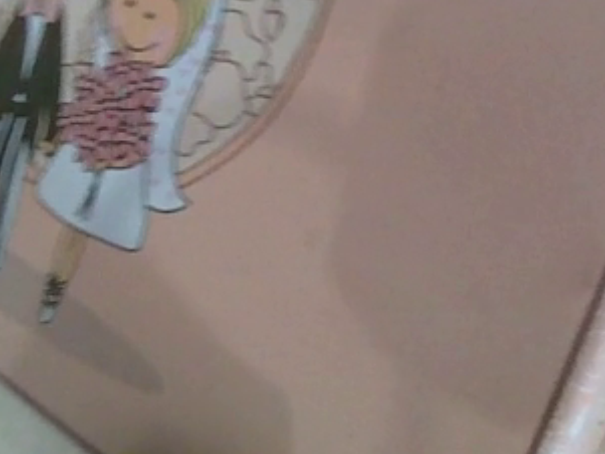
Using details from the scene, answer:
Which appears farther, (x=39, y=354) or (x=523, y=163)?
(x=39, y=354)

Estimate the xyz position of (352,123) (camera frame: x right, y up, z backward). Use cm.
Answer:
(0.9, 1.8, -13.8)

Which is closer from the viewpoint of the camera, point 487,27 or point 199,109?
point 487,27

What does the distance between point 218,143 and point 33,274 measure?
5.7 cm

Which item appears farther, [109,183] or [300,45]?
[109,183]

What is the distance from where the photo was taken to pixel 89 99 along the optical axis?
0.18m

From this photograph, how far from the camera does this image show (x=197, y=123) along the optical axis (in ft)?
0.52

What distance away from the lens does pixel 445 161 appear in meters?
0.13

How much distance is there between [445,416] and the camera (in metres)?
0.12

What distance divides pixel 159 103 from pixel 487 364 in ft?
0.28

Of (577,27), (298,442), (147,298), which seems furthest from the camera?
(147,298)

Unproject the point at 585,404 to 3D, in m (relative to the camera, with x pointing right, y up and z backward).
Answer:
(0.042, -0.026, -0.115)

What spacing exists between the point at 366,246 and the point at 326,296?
0.01m

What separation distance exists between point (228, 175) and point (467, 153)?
4.9cm

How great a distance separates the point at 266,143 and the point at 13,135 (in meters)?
0.07

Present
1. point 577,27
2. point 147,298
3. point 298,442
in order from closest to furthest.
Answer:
point 577,27, point 298,442, point 147,298

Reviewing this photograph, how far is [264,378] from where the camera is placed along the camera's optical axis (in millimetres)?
145

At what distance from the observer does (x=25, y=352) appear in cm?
18.0

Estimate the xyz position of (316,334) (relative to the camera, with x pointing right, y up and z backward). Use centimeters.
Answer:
(0.3, -1.9, -14.0)

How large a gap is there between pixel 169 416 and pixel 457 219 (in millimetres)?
70

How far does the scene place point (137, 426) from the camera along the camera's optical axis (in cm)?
16.1

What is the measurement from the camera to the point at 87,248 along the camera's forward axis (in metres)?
0.17

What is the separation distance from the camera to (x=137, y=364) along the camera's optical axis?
6.37 inches
